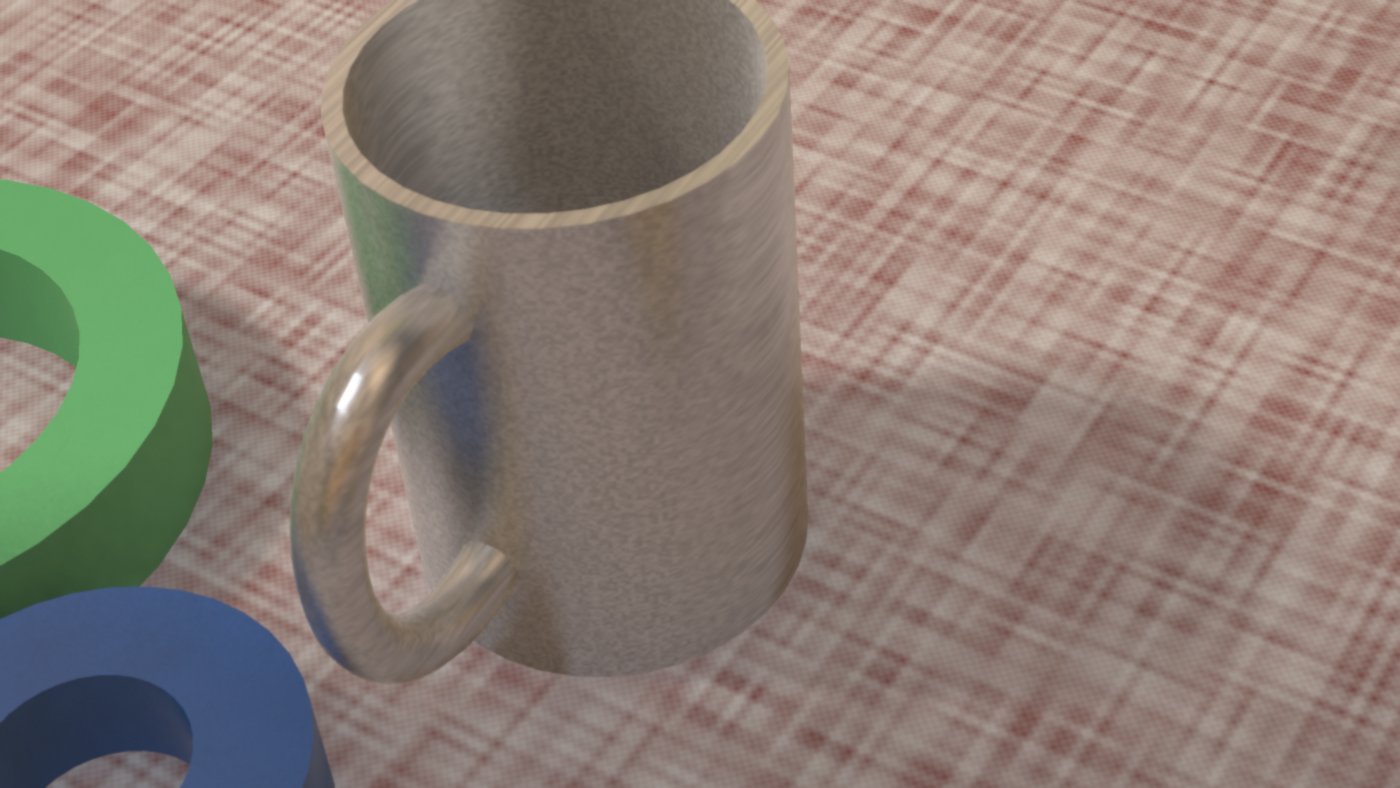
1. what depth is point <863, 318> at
40.9 cm.
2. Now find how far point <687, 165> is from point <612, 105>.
1.5 cm.
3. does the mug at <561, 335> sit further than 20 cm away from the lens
Yes.
